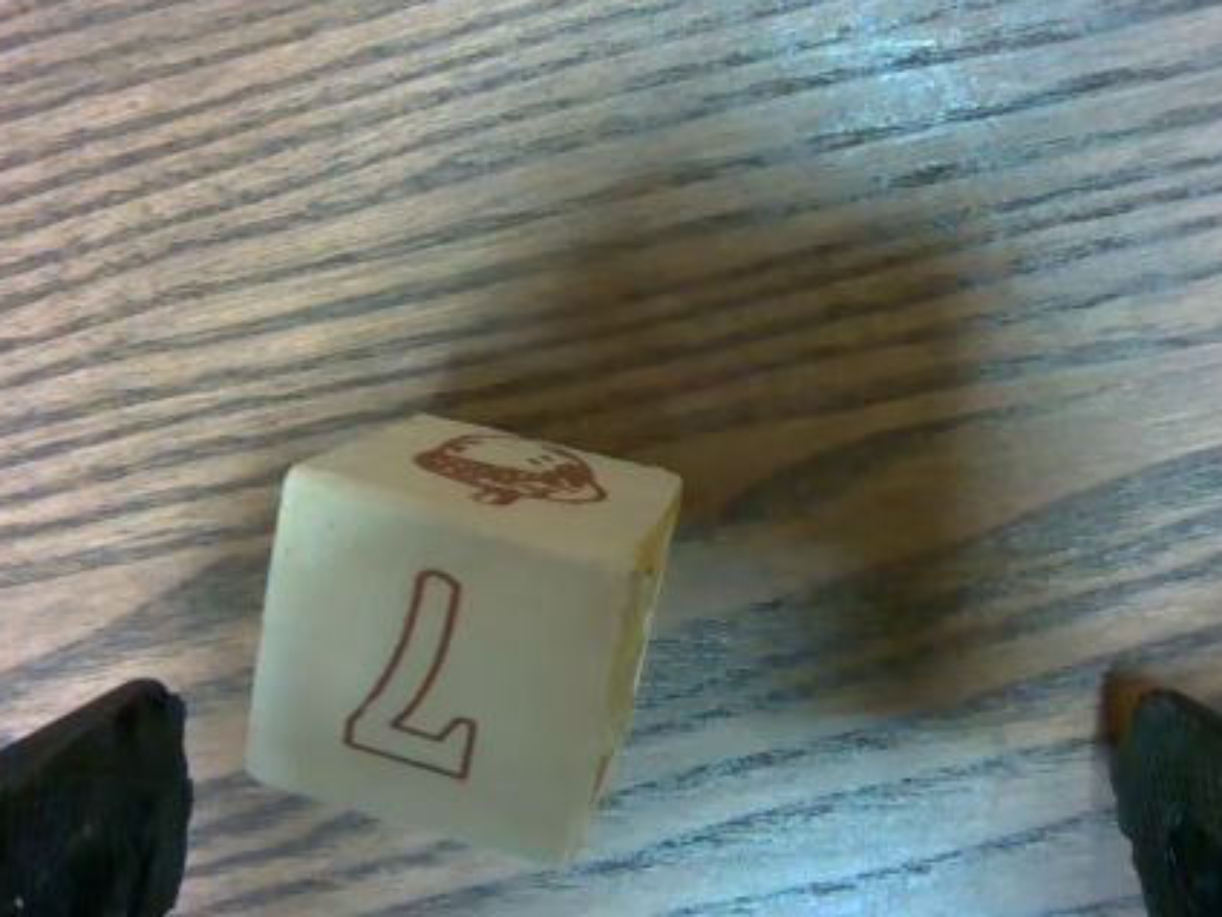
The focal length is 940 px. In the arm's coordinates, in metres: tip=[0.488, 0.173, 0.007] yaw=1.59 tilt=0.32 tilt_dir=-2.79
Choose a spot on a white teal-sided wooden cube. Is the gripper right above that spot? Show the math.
White teal-sided wooden cube: pixel (471, 540)
Where the gripper would land: (682, 688)
Offset right in the picture ≈ -0.014 m
Offset up in the picture ≈ 0.025 m
Picture right, in the arm's axes = (cos(yaw), sin(yaw)) = (cos(1.59), sin(1.59)) = (-0.019, 1.000)
Picture up, in the arm's axes = (-sin(yaw), cos(yaw)) = (-1.000, -0.019)
Move = offset right × picture right + offset up × picture up = -0.014 × (-0.019, 1.000) + 0.025 × (-1.000, -0.019) = (-0.025, -0.014) m
Goal = tip + move = (0.488, 0.173) + (-0.025, -0.014) = (0.463, 0.159) m
Length of the move = √((-0.025)² + (-0.014)²) = 0.029 m
Lined up (within 0.02 m)? 0.029 ≥ 0.02, so no
